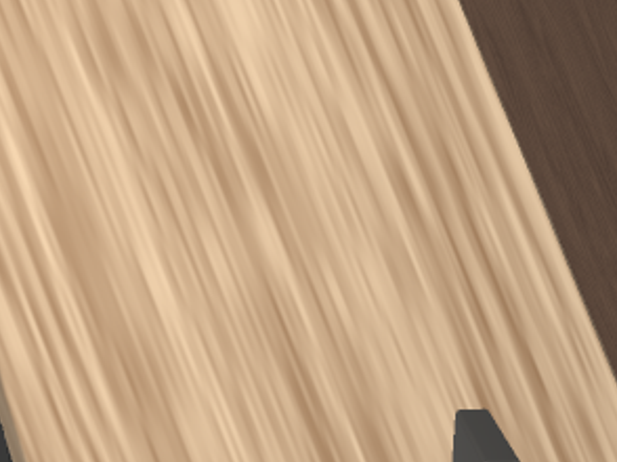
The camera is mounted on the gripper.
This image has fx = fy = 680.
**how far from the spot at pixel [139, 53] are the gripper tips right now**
4.5 inches

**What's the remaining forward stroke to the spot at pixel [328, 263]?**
2.4 inches

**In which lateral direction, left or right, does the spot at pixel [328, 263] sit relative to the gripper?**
Right

